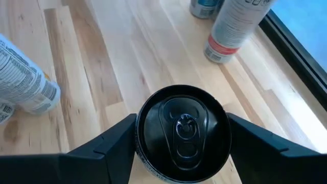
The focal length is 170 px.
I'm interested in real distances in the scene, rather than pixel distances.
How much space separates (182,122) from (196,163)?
0.022 meters

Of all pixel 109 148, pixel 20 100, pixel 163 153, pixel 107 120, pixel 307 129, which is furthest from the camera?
pixel 307 129

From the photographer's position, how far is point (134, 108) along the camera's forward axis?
0.839ft

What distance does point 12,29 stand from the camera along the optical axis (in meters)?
0.285

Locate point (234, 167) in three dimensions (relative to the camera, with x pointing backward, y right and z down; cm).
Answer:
(-23.8, 9.9, 11.0)

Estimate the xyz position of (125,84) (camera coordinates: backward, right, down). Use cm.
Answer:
(-26.9, -6.7, -1.2)

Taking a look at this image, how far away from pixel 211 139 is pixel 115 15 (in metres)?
0.317

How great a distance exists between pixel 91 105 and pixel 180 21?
0.233 metres

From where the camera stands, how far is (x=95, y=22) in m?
0.311

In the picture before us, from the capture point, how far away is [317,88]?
29.3 cm

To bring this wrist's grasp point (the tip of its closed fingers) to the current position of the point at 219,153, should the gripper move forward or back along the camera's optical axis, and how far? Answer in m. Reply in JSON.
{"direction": "back", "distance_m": 0.022}

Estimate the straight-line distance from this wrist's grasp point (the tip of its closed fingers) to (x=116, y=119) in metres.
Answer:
0.162

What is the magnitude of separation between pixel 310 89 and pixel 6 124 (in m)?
0.495

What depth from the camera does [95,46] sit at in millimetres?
291

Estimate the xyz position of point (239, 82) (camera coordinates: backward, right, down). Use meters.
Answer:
(-0.294, 0.131, -0.018)

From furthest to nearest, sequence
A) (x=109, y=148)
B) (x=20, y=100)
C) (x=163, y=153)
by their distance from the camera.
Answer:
(x=20, y=100) → (x=163, y=153) → (x=109, y=148)

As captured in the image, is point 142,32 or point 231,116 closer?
point 231,116

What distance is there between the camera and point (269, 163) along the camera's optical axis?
0.206 ft

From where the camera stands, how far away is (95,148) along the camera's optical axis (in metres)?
0.062

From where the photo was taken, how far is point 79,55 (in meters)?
0.280

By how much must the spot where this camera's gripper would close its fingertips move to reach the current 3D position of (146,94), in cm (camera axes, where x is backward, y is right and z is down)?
(-15.7, -4.2, -1.4)

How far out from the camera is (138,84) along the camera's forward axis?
0.892ft

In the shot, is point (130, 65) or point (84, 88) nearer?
point (84, 88)

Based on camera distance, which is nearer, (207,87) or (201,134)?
(201,134)

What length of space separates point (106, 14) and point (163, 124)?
1.008 ft

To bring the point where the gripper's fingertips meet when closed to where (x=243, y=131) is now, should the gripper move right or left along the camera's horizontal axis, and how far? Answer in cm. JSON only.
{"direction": "right", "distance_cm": 2.7}

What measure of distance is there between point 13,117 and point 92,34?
0.576ft
